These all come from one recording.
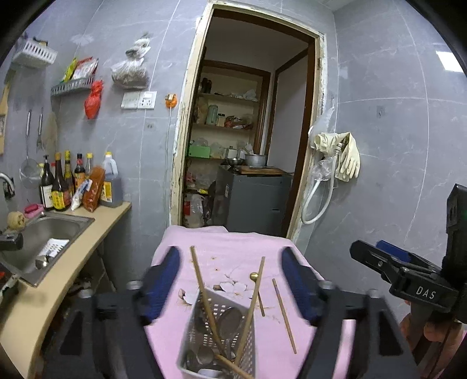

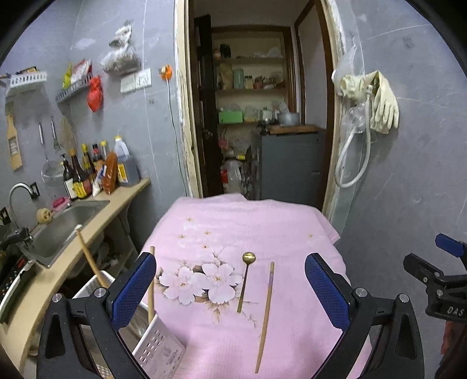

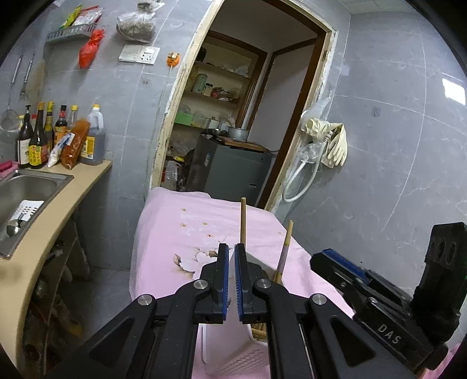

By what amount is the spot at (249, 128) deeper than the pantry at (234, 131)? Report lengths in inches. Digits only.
16.0
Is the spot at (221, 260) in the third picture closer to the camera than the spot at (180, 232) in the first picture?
yes
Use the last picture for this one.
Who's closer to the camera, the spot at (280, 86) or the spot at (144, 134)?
spot at (144, 134)
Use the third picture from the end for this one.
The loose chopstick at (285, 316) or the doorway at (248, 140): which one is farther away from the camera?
doorway
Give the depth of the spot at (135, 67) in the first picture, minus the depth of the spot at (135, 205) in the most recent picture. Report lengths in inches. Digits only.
-11.8
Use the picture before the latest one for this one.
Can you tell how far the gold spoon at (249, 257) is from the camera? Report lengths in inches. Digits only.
14.8
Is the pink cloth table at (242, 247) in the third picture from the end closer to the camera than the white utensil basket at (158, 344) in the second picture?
no
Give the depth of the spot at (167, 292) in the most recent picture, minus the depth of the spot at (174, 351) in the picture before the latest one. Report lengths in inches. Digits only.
3.9
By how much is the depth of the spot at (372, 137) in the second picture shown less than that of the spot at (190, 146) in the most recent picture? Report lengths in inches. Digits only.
55.9
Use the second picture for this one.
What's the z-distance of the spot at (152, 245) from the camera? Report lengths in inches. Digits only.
16.6
